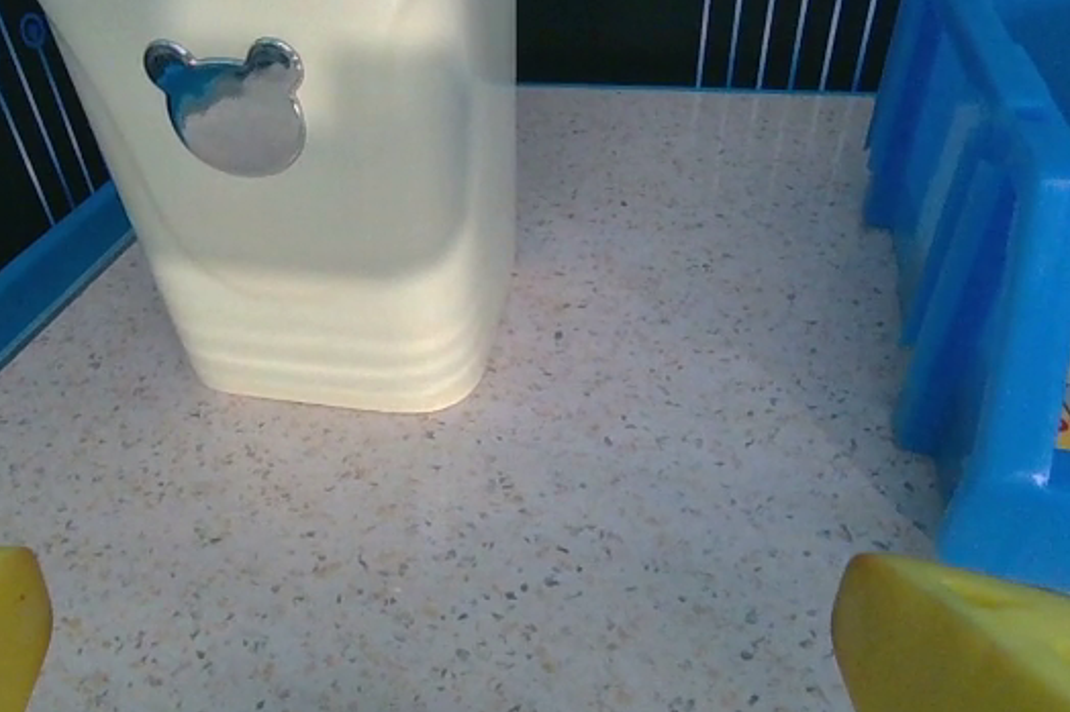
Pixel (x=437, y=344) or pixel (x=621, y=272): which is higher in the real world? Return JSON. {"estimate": "pixel (x=437, y=344)"}
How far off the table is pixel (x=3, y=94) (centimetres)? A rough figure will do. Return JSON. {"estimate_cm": 7}
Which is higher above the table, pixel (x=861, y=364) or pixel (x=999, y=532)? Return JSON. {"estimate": "pixel (x=999, y=532)"}
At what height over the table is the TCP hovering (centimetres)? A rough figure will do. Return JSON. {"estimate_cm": 12}
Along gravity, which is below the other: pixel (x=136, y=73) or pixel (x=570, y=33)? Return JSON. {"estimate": "pixel (x=570, y=33)"}
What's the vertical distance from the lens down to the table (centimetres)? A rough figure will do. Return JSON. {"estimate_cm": 20}
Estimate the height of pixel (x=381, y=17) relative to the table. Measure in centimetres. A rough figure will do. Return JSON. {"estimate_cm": 14}
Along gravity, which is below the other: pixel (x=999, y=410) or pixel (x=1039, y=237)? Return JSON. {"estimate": "pixel (x=999, y=410)"}
